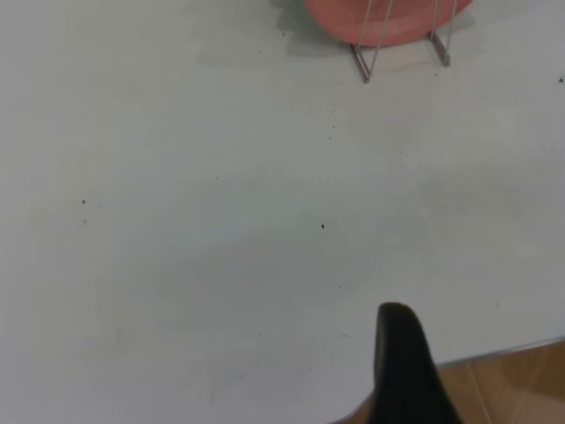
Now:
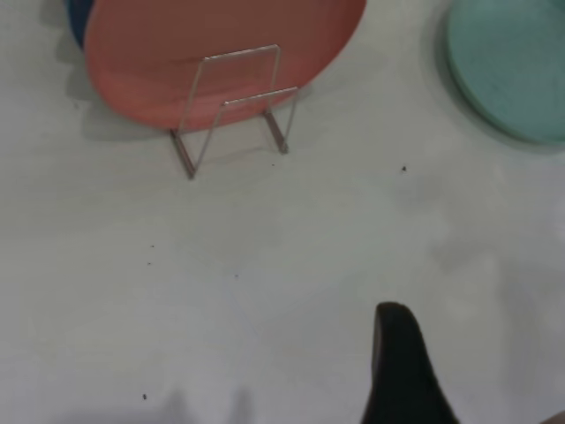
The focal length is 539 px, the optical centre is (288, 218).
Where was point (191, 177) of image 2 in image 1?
[366, 82]
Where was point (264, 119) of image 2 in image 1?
[430, 41]
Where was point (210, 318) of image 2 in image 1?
[376, 181]
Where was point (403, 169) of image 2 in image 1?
[560, 80]
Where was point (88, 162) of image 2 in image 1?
[289, 70]
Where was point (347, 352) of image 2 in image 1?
[498, 218]
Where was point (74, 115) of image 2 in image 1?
[281, 40]
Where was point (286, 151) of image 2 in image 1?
[448, 64]
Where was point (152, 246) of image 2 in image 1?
[332, 127]
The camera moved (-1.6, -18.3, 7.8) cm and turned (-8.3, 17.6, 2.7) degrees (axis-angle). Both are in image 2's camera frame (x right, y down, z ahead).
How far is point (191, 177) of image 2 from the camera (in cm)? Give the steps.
In image 1: (366, 82)
Lens distortion: small
With the camera's turn undone = (366, 82) rotated by (8.3, -17.6, -2.7) degrees = (190, -6)
Parallax in y = -6 - 177 = -183 px
Pixels from centre = -6 - 218 = -224 px
Depth = (focal length × move down - pixels from centre × move ahead) / parallax = (539 × (-18.3) - (-224) × 7.8) / (-183) = (-9863.7 - (-1747.2)) / (-183) = -8116.5 / (-183) = 44.4 cm
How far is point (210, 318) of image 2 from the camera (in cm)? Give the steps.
In image 1: (376, 181)
Lens distortion: small
With the camera's turn undone = (376, 181) rotated by (8.3, -17.6, -2.7) degrees = (205, 101)
Parallax in y = 101 - 318 = -217 px
Pixels from centre = 101 - 218 = -117 px
Depth = (focal length × move down - pixels from centre × move ahead) / parallax = (539 × (-18.3) - (-117) × 7.8) / (-217) = (-9863.7 - (-912.6)) / (-217) = -8951.1 / (-217) = 41.2 cm
